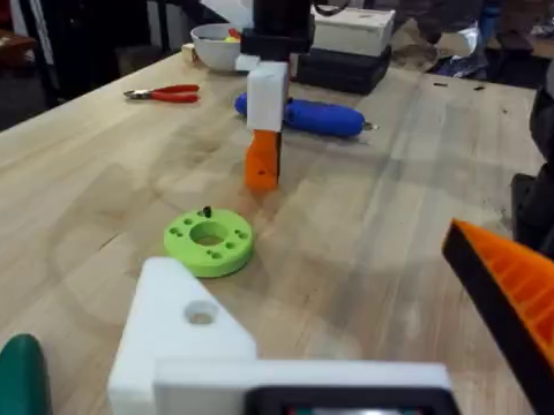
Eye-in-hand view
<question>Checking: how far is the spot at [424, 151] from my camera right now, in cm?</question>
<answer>approx. 62.4 cm</answer>
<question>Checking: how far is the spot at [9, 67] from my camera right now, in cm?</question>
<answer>approx. 353.1 cm</answer>
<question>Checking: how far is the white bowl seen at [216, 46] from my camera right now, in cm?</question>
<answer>approx. 80.4 cm</answer>
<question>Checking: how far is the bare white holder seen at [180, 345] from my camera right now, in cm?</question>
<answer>approx. 12.0 cm</answer>
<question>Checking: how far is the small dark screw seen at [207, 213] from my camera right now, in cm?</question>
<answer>approx. 43.4 cm</answer>
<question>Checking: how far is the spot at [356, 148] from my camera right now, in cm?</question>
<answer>approx. 62.1 cm</answer>
